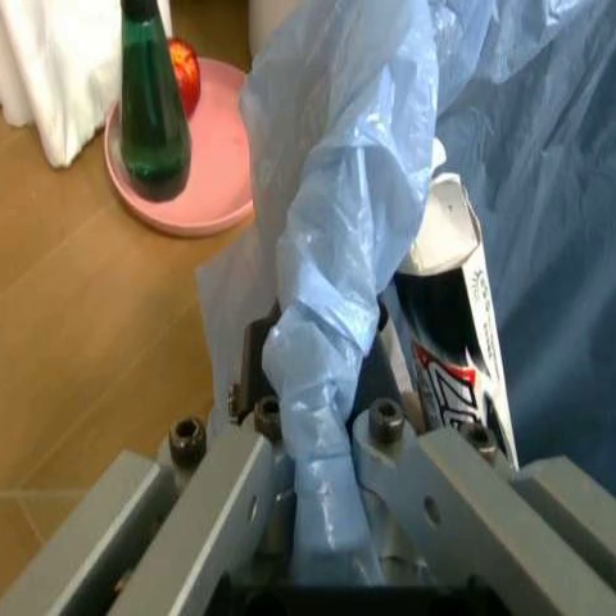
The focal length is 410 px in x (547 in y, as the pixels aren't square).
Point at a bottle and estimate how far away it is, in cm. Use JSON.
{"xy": [154, 148], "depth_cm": 44.0}
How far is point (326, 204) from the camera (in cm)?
10.6
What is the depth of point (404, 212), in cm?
10.6
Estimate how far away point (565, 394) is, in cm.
22.0
